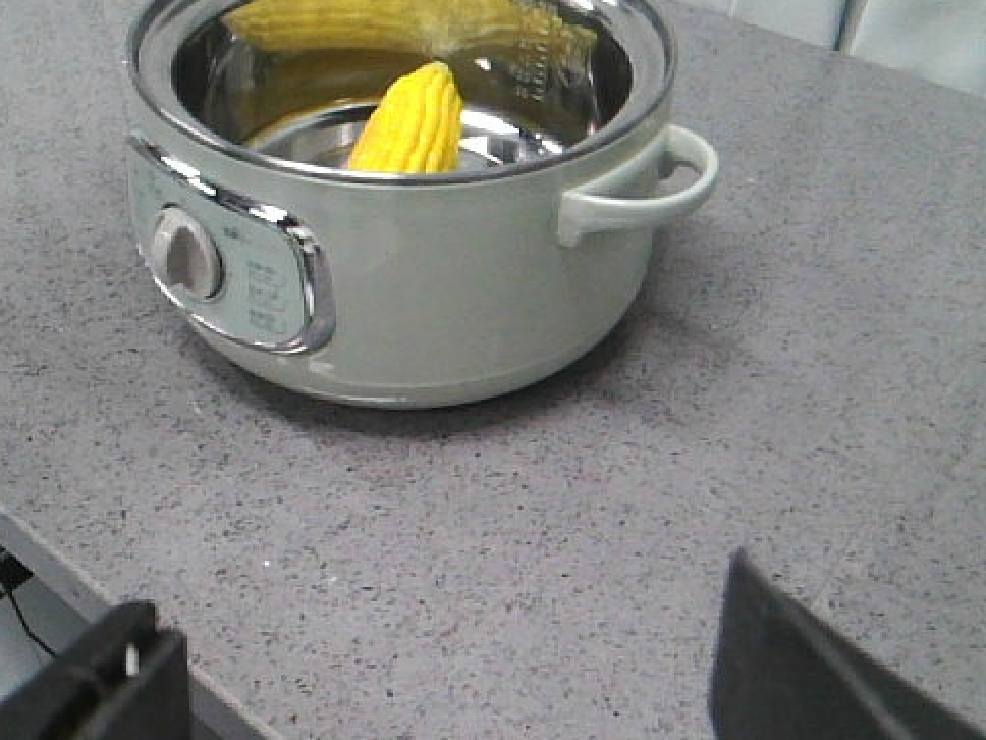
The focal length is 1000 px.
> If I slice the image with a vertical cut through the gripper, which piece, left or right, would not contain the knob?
right
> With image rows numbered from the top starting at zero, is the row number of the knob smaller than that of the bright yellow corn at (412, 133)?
no
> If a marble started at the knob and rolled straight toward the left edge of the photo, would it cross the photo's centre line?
no
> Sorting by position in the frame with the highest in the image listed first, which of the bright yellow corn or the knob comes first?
the bright yellow corn
